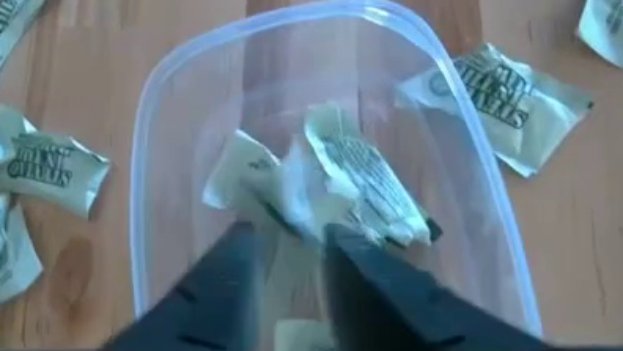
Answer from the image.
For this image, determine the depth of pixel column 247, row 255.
~8.8 cm
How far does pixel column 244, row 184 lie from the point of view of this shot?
~17.9 cm
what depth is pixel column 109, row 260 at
~18.7 cm
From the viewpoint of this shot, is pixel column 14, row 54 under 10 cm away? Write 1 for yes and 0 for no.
0
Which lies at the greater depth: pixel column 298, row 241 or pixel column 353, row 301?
pixel column 298, row 241
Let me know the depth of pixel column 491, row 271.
~17.1 cm
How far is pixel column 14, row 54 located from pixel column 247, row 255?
~18.8 cm
